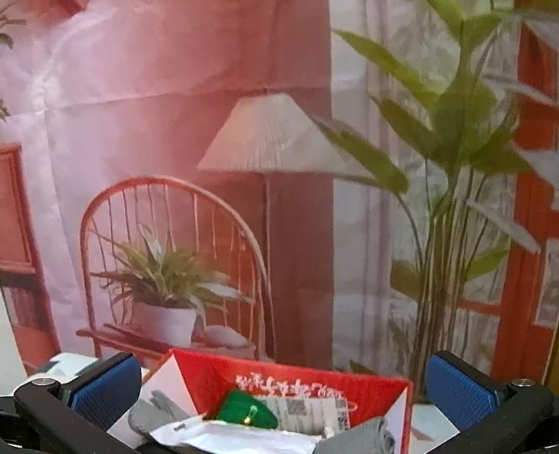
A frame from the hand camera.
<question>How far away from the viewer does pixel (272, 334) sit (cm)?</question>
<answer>around 77.2 cm</answer>
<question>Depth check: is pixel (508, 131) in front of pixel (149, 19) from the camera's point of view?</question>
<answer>yes</answer>
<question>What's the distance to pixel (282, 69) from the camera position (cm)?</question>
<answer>around 63.1 cm</answer>
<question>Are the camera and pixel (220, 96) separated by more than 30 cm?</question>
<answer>yes</answer>
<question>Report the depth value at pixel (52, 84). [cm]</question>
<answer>around 75.4 cm</answer>
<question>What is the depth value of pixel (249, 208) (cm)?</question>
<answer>around 71.1 cm</answer>
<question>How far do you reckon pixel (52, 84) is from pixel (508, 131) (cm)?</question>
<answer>around 81.1 cm</answer>
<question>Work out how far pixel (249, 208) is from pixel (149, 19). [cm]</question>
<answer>around 37.1 cm</answer>
